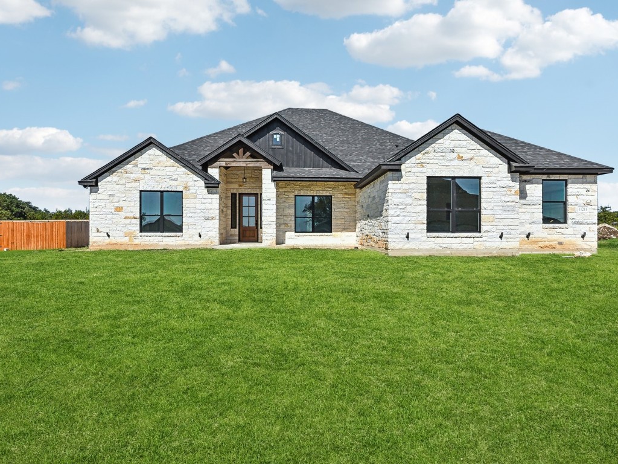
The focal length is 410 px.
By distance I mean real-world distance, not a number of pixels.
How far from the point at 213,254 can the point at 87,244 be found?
12.3 metres

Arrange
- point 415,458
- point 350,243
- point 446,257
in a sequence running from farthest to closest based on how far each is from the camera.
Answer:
point 350,243 > point 446,257 > point 415,458

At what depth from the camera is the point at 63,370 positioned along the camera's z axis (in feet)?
20.8

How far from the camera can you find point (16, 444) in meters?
4.77

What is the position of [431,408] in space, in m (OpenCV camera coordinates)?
(1.58, 2.26, 5.24)

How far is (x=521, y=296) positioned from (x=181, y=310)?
7.76 m

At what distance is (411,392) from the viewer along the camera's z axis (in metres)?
5.61

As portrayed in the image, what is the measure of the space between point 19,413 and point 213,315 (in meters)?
3.54

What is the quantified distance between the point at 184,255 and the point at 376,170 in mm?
8006

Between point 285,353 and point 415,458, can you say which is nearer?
point 415,458

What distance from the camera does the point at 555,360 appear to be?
6.50 metres

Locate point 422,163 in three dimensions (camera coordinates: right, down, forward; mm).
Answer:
(4300, -2589, 15451)

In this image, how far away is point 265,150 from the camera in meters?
21.3

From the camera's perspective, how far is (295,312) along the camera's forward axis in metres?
8.48

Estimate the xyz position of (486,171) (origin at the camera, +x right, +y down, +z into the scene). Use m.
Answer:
(6.80, -2.32, 15.56)

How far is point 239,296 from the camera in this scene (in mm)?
9484

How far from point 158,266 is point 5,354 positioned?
6.38 metres

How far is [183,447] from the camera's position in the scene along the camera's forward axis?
15.2 ft

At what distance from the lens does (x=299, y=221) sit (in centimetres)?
2083

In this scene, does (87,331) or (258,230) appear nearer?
(87,331)

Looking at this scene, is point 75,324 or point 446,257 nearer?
point 75,324

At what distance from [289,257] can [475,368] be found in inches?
357

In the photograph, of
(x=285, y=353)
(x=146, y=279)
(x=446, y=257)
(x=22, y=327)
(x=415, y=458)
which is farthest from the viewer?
(x=446, y=257)
